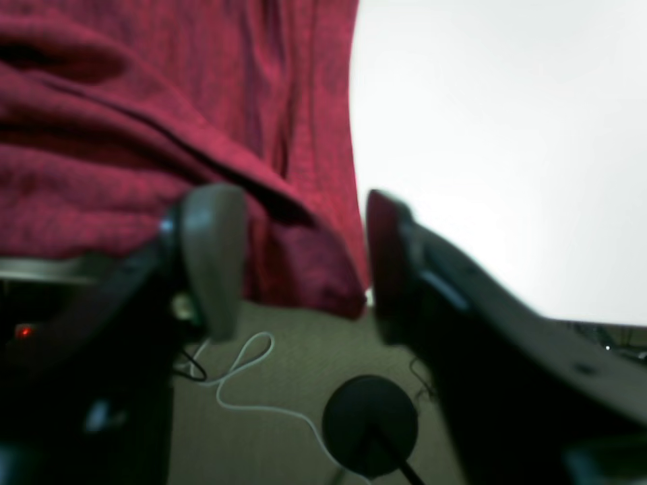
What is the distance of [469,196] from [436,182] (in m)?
0.016

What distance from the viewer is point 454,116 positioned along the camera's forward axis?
164 mm

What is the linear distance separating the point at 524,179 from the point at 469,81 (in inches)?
1.94

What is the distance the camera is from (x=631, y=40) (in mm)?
183

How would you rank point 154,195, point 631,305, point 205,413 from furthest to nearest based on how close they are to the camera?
1. point 205,413
2. point 631,305
3. point 154,195

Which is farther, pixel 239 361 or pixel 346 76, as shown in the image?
pixel 239 361

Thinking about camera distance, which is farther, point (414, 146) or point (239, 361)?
point (239, 361)

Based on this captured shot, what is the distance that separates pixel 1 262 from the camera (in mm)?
121

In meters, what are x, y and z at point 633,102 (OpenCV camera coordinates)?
(0.145, -0.066, 0.180)

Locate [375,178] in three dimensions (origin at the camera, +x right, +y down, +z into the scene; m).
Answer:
(0.021, -0.026, 0.154)

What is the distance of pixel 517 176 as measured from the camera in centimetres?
16.7

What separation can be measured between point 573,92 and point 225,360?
77.4 cm

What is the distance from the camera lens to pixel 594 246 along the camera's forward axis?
171 mm

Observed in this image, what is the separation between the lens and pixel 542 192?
6.63 inches

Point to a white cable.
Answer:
(260, 409)

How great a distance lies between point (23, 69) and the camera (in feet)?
0.407

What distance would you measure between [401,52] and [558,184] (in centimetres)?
9.1

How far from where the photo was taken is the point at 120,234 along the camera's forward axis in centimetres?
12.3
